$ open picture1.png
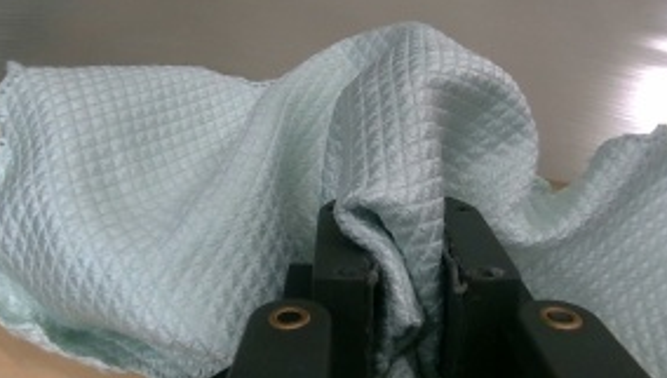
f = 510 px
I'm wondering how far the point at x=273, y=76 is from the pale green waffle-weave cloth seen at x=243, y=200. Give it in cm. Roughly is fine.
6

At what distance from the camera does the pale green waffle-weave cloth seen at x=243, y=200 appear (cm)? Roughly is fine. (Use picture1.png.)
10

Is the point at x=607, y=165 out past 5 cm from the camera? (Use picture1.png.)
Yes

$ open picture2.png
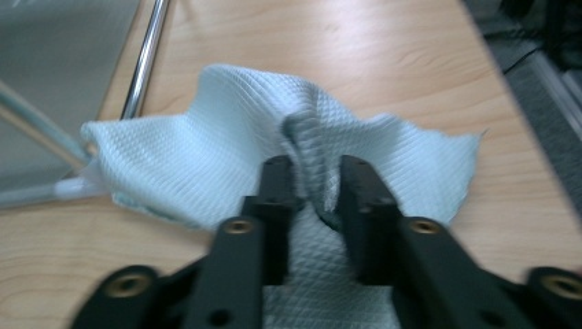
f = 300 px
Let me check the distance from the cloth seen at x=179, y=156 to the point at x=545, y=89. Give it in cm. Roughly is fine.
129

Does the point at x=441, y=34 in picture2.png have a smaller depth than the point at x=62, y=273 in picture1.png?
No

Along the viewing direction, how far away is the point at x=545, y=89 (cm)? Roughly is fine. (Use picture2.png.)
101

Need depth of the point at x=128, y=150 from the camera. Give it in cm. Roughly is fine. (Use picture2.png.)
14

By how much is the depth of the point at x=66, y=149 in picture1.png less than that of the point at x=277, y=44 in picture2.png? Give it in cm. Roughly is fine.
11

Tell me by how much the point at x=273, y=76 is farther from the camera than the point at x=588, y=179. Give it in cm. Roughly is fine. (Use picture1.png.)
4

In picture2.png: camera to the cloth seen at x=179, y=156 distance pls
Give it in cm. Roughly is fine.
15

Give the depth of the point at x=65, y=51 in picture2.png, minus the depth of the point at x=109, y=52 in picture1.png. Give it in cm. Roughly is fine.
10

